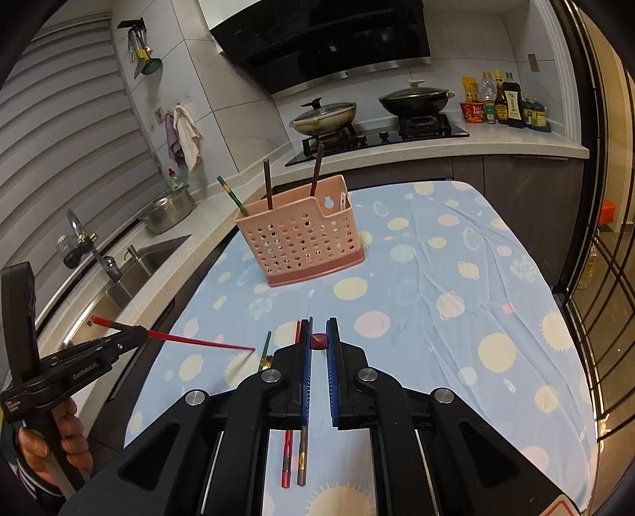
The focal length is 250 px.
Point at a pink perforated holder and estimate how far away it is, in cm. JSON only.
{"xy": [301, 241], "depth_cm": 40.0}
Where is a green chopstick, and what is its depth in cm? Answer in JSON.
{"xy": [243, 210], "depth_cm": 41.1}
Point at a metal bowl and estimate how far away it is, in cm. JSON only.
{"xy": [170, 206], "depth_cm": 84.5}
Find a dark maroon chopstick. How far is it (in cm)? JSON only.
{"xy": [316, 174], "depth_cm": 33.9}
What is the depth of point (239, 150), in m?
0.944
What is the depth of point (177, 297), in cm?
51.8
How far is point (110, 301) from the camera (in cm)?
67.8
